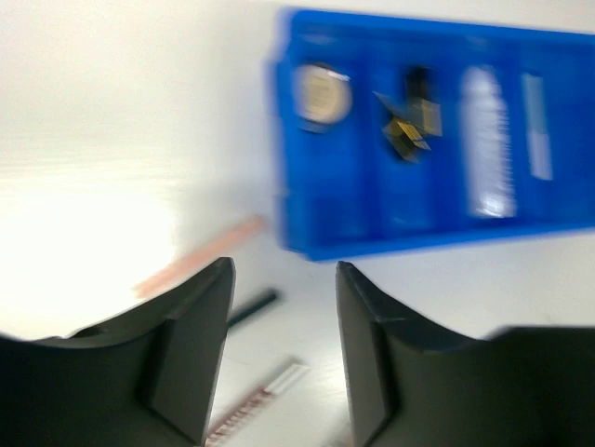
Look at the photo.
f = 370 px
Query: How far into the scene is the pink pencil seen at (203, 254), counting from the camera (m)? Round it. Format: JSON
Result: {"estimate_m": 0.34}
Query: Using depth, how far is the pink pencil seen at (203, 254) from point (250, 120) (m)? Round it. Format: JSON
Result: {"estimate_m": 0.14}
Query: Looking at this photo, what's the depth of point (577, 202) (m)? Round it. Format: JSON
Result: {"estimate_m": 0.39}
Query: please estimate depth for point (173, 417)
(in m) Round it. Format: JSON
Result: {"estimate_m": 0.08}
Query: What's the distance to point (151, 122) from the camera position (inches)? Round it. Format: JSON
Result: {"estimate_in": 13}
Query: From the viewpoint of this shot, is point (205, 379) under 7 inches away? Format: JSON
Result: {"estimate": true}
